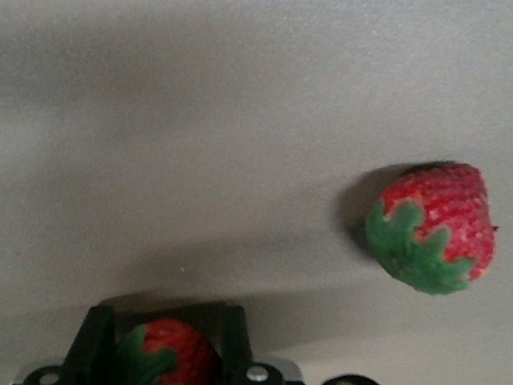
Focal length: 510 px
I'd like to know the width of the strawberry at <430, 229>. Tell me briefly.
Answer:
The estimated width of the strawberry at <430, 229> is 2.9 centimetres.
